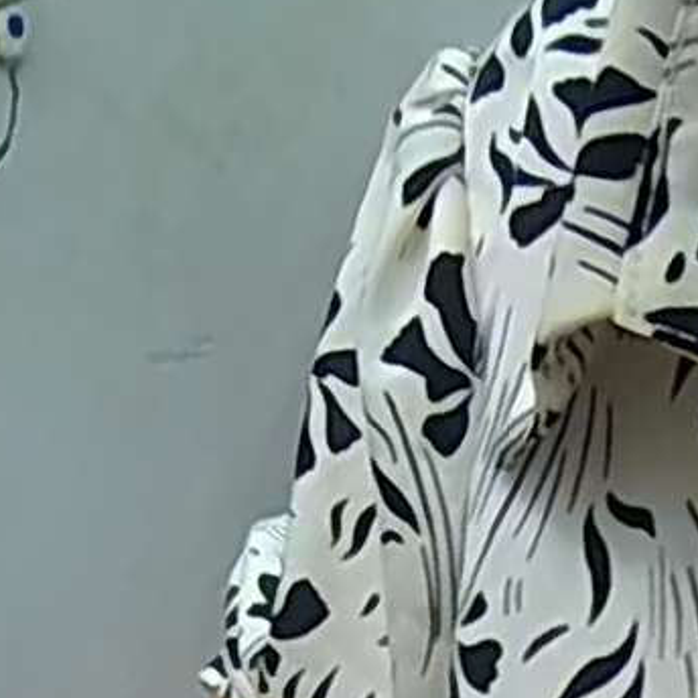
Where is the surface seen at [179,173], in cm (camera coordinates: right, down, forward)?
(-22.7, -23.5, 180.7)

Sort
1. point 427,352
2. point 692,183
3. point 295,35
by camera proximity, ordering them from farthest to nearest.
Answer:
point 295,35, point 427,352, point 692,183

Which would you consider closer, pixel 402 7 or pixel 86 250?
pixel 86 250

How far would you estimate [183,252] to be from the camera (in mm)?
1839

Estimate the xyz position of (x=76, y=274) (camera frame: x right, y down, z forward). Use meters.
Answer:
(-0.336, -0.092, 1.648)

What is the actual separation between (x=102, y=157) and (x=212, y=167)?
9.73 inches

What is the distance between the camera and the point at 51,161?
155.1 centimetres

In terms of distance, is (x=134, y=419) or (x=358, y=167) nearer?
(x=134, y=419)

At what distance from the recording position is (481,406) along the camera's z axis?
254 mm

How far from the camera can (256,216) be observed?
1.973 meters

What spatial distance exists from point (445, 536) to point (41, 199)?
1.360m

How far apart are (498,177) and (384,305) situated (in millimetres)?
33

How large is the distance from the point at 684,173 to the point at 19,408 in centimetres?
148.7

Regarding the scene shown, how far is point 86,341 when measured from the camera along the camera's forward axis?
5.510 ft

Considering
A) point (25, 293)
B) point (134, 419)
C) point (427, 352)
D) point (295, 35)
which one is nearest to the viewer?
point (427, 352)

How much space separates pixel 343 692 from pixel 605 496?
0.097m

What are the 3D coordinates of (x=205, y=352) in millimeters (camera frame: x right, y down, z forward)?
(-200, 4, 1881)

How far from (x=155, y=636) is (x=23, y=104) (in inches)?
29.00

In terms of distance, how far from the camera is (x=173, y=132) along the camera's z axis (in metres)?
1.778

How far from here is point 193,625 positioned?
6.071ft

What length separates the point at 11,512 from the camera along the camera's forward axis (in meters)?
1.612

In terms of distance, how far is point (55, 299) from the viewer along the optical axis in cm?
161.4

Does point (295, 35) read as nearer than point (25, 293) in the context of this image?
No
